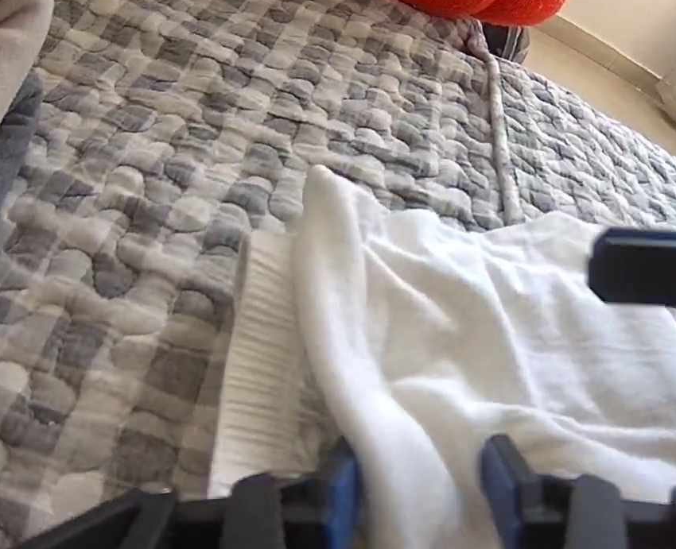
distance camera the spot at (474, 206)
Looks like 11.5 inches.

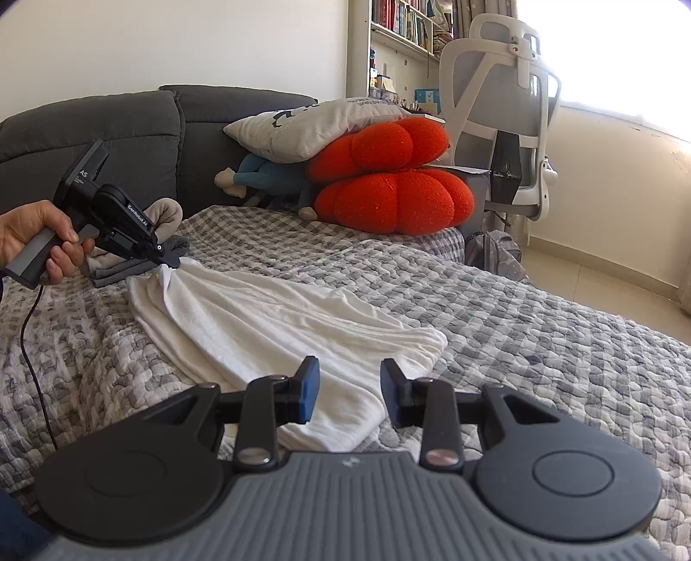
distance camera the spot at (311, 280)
Looks like 15.9 inches.

